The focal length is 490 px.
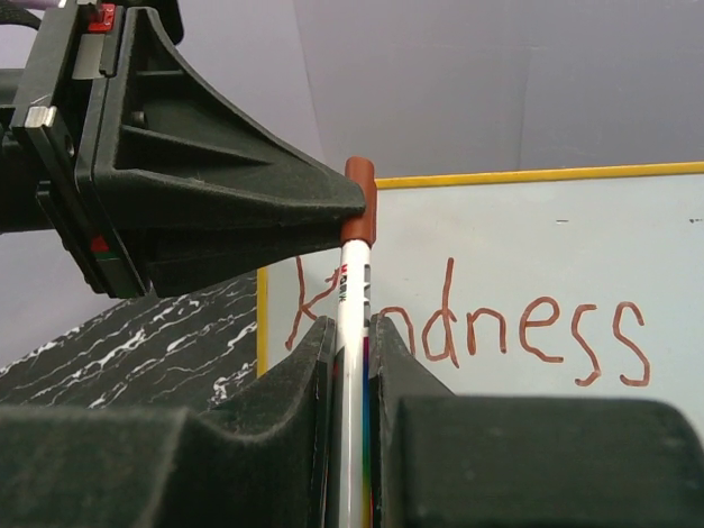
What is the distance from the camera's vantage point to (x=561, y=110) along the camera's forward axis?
0.582 meters

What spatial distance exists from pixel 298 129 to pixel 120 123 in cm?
75.3

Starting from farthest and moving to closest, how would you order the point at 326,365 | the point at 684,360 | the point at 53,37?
the point at 684,360
the point at 53,37
the point at 326,365

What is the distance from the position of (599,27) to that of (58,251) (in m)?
0.702

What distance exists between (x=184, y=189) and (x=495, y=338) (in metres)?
0.179

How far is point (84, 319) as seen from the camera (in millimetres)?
665

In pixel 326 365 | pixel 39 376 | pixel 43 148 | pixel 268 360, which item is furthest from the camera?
pixel 39 376

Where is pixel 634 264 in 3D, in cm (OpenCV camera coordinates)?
(14.5, 0.0, 24.1)

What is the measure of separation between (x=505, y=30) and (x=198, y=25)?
41.9cm

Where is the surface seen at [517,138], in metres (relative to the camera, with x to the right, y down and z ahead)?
(0.222, -0.168, 0.642)

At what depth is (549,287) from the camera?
0.251 meters

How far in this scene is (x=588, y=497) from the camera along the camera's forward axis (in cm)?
2.9

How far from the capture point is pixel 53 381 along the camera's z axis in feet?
1.805

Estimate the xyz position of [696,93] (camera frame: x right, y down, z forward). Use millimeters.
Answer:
(354, -175, 478)

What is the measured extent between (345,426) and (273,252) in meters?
0.078

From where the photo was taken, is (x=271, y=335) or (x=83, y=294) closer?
(x=271, y=335)

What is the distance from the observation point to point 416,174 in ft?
2.607

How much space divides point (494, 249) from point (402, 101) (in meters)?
0.542

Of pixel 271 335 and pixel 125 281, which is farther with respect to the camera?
pixel 271 335

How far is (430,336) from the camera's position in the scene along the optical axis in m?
0.266

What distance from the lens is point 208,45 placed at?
0.713 metres

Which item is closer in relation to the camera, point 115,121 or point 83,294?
point 115,121

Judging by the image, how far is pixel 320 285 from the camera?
11.18 inches
